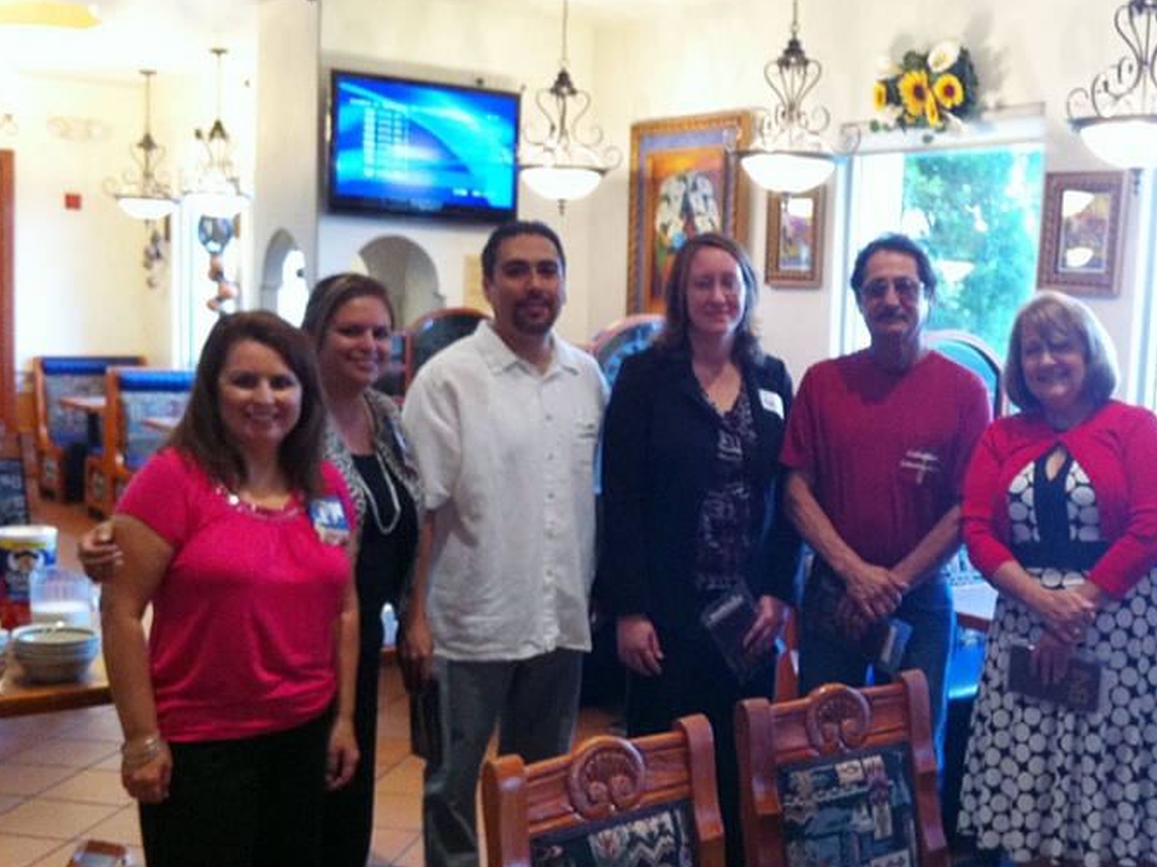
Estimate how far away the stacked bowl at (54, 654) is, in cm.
255.7
